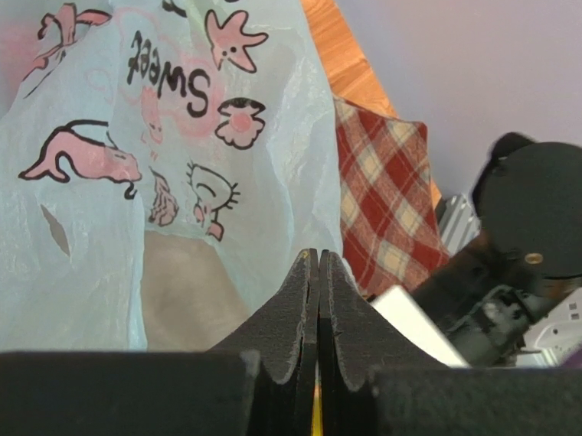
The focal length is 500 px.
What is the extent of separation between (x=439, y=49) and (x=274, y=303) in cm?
71.7

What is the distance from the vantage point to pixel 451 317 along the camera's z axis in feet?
0.829

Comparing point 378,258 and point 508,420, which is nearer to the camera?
point 508,420

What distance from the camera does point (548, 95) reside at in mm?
696

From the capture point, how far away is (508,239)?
191 mm

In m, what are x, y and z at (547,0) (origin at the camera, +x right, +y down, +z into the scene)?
(0.341, -0.289, 0.626)

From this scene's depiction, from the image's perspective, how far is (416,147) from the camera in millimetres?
699

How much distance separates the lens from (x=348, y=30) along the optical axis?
28.76 inches

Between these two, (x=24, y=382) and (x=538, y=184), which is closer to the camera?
(x=24, y=382)

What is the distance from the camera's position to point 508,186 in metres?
0.196

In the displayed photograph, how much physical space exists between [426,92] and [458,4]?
0.141 meters

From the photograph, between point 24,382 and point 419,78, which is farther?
point 419,78

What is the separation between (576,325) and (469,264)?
308 millimetres

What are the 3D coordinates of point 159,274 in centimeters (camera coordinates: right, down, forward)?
(-10.6, 4.6, 41.6)

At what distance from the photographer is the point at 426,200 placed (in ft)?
2.278

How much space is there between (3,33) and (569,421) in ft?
1.098

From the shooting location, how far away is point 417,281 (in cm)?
59.8
